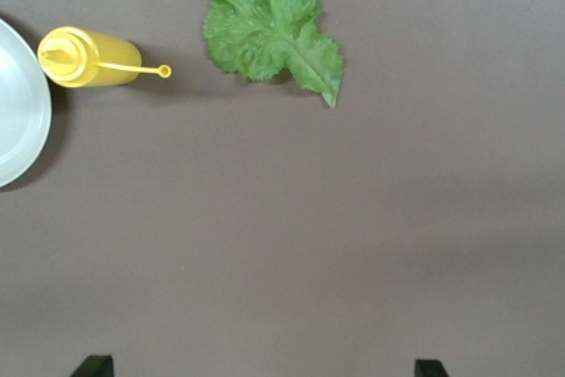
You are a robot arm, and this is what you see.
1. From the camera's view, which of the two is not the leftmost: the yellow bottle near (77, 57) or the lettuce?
the lettuce
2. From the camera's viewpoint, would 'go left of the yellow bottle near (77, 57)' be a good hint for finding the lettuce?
no
